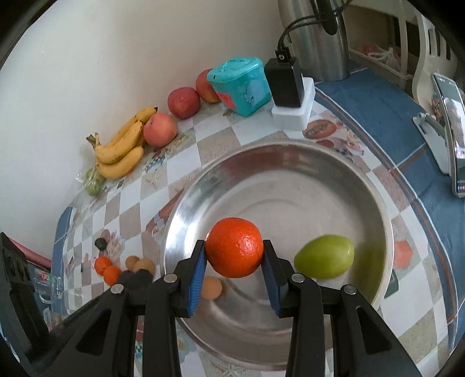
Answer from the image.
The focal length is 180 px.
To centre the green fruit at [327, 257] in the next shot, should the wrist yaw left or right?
right
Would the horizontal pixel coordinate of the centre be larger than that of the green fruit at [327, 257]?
no
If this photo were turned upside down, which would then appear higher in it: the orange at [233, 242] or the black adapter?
the orange
